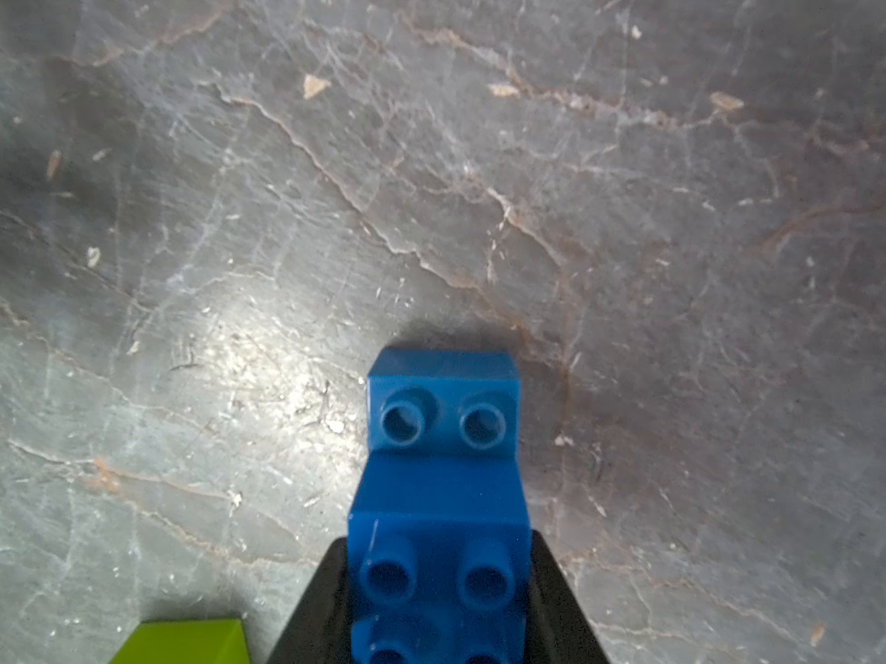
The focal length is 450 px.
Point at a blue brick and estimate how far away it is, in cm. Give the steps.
Pixel: (439, 398)
Edge pixels: (368, 401), (517, 406)
Apparent size = √((517 − 368)² + (406 − 401)²) = 149 px
Physical size ≈ 3.0 cm
Distance from the camera = focal length × physical size / apparent size = 450 × 3.0 / 149 = 9.1 cm
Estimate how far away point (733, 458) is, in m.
0.111
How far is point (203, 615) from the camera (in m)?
0.130
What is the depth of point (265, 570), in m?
0.126
